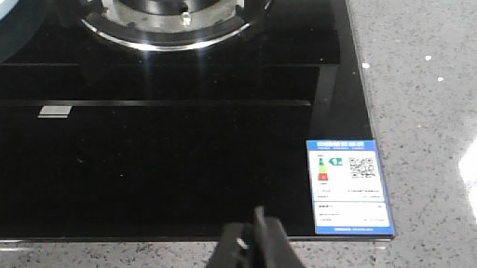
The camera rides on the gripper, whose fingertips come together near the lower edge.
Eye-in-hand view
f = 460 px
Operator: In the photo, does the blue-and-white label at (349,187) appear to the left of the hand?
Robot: no
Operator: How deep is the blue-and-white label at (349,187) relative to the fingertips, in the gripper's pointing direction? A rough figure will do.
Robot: around 16 cm
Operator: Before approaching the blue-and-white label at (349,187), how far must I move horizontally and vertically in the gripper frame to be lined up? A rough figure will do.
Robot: right: 6 cm; down: 6 cm
